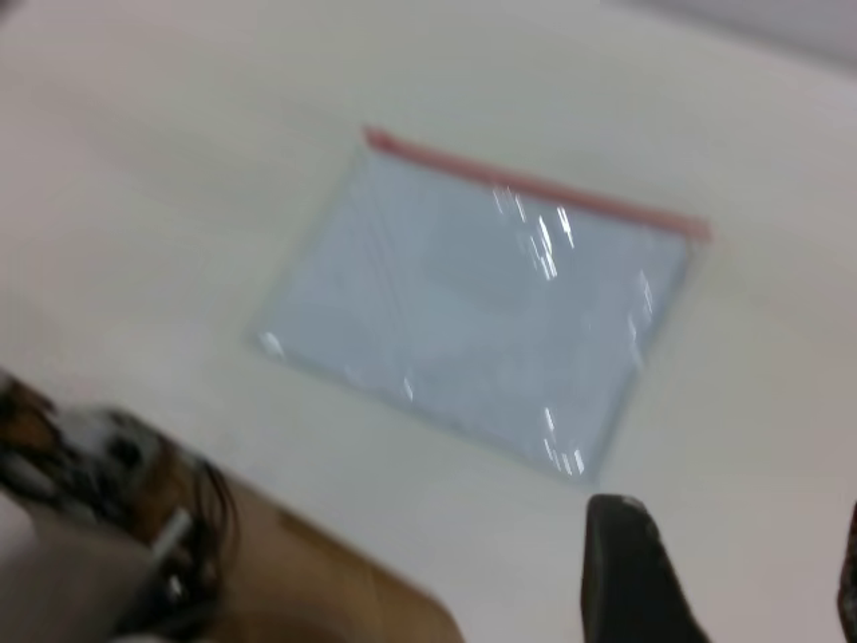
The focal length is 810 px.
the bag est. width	30.3cm
